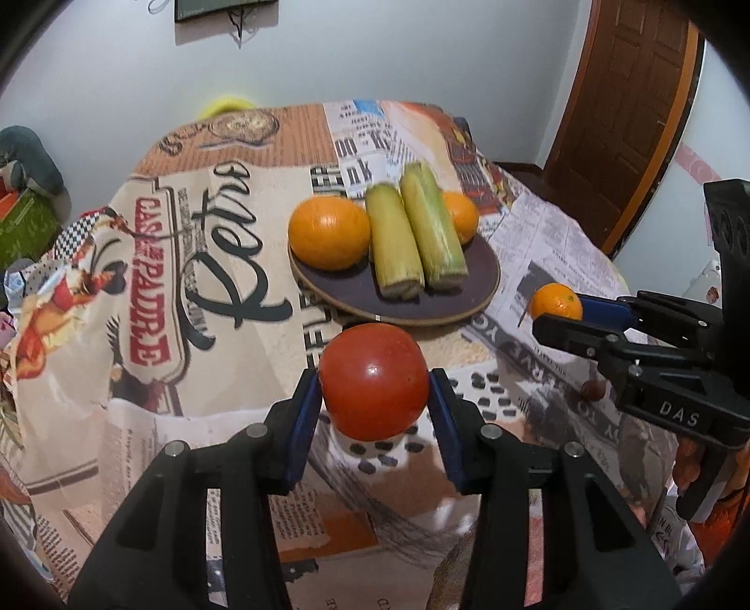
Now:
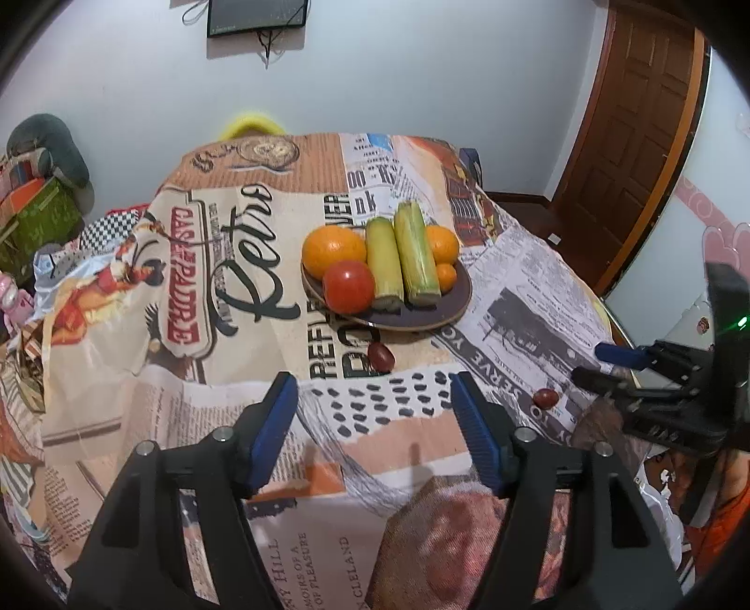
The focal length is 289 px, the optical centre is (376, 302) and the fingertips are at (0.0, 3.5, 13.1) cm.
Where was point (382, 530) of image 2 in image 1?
[429, 584]
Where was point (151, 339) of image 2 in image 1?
[113, 363]
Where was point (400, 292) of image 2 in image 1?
[419, 274]
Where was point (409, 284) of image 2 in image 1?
[429, 263]
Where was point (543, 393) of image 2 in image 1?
[591, 385]
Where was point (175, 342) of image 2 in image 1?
[140, 364]
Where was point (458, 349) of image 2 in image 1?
[493, 341]
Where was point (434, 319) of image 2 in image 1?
[463, 305]
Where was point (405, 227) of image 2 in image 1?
[417, 192]
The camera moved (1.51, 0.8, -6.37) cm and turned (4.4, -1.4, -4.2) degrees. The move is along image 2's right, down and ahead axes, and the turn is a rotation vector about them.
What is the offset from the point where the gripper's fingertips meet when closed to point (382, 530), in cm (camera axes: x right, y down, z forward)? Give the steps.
Match in image 1: (429, 584)
Lens distortion: too large to triangulate
Estimated depth ≈ 14.8 cm
Right of the camera ≈ 0.4 cm
Down from the camera ≈ 15.2 cm
Offset = (right, down, depth) − fingertips = (0.4, 15.2, 14.8) − (0.0, 3.5, 13.1) = (0.4, 11.7, 1.7) cm
Would the fingertips close on that exact spot? no
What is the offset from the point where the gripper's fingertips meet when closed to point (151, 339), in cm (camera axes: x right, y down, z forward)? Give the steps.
Match in image 1: (113, 363)
Lens distortion: too large to triangulate
Estimated depth ≈ 20.7 cm
Right of the camera ≈ -21.0 cm
Down from the camera ≈ 3.5 cm
Offset = (right, down, depth) − fingertips = (-21.0, 3.5, 20.7) − (0.0, 3.5, 13.1) = (-21.0, 0.0, 7.6) cm
Would the fingertips close on that exact spot? no
